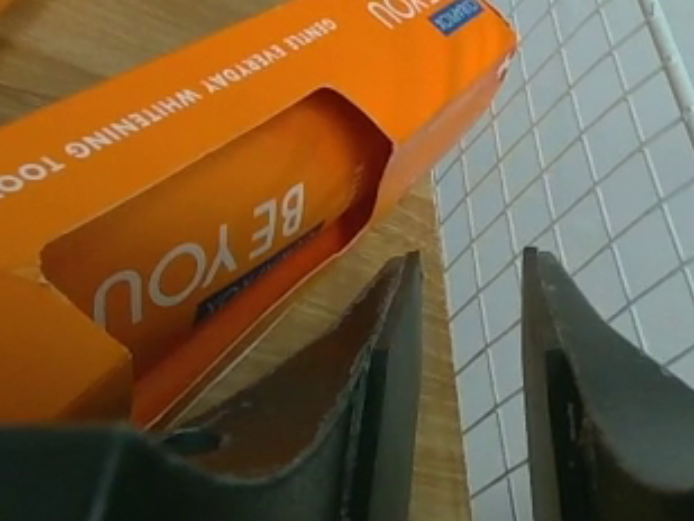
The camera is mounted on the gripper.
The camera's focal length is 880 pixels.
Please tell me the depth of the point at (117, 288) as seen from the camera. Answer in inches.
4.7 inches
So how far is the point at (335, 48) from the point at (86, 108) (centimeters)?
5.0 centimeters
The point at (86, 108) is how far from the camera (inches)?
4.4 inches
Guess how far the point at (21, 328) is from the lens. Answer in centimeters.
9.2 centimeters
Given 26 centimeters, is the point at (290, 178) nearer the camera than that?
yes
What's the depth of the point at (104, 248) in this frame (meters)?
0.114 meters
